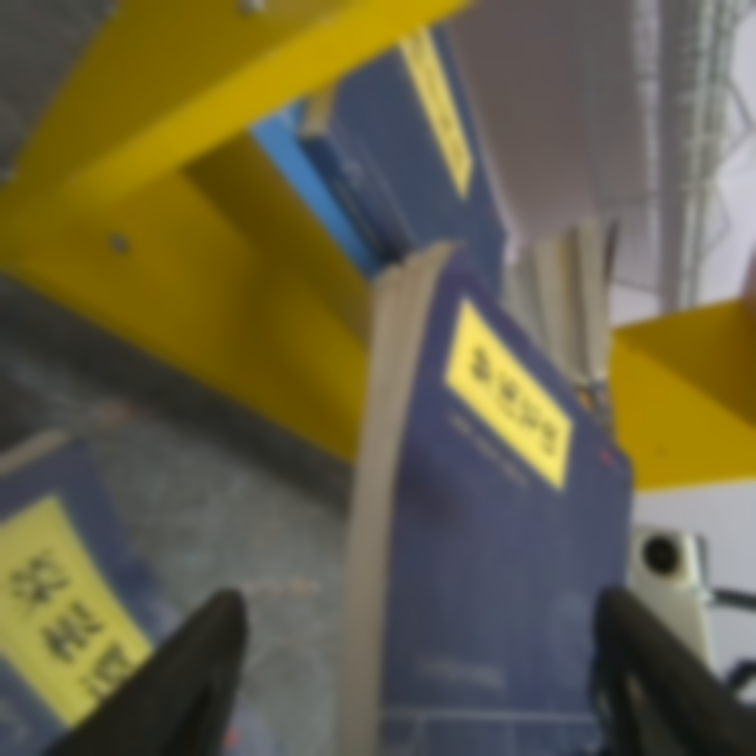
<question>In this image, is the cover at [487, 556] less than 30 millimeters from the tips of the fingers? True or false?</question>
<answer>False</answer>
